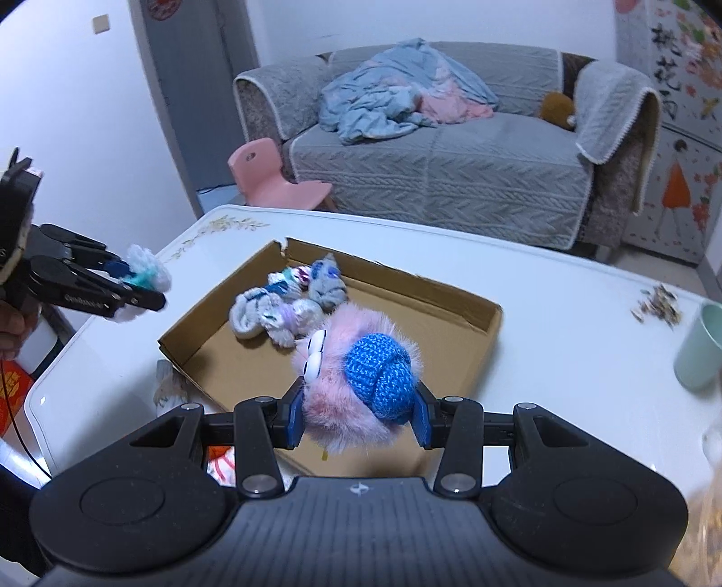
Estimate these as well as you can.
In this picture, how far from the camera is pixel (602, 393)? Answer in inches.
10.3 in
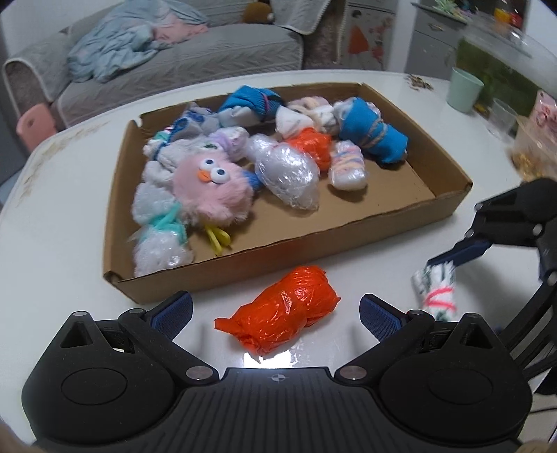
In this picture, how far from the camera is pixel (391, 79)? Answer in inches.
17.7 in
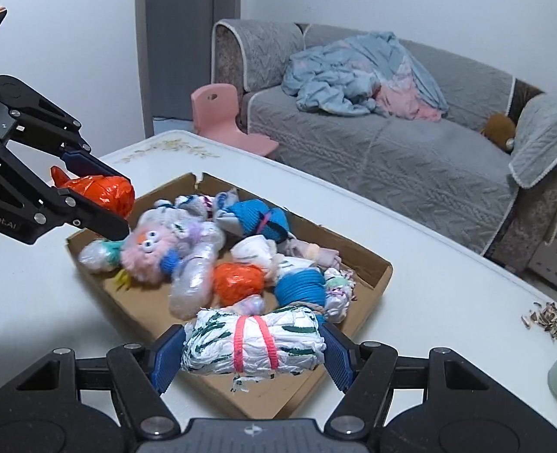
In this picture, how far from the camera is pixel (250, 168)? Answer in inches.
19.6 in
